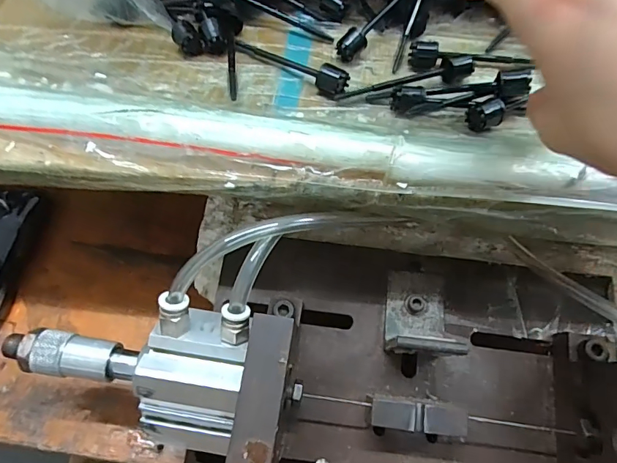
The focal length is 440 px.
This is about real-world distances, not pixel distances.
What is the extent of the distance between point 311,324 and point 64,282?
20.2 cm

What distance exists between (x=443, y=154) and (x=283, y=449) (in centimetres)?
18.5

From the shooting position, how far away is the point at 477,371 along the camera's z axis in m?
0.263

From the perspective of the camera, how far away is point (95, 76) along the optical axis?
0.845ft

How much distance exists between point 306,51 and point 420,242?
148 mm

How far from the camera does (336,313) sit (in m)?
0.276

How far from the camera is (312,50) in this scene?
28.3cm

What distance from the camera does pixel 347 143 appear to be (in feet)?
0.694

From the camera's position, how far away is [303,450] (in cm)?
25.3

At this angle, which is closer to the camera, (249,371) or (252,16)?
(249,371)

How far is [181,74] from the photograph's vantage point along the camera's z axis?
0.266 metres

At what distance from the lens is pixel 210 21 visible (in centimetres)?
27.2

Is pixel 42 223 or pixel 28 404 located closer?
pixel 28 404

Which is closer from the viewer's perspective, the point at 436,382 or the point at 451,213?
the point at 451,213

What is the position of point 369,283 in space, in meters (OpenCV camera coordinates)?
(0.040, 0.034, 0.285)

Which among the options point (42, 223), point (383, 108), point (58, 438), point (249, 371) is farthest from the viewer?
point (42, 223)

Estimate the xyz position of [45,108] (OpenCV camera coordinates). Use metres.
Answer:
(-0.136, -0.063, 0.227)

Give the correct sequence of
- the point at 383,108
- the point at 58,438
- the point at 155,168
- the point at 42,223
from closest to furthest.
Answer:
the point at 155,168, the point at 383,108, the point at 58,438, the point at 42,223

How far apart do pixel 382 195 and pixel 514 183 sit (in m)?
0.063

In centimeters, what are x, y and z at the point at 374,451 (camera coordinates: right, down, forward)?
(3.8, 12.7, 25.2)

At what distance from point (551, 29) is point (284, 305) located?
180 mm

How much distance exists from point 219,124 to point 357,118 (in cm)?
7.5

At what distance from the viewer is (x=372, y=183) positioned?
8.49 inches
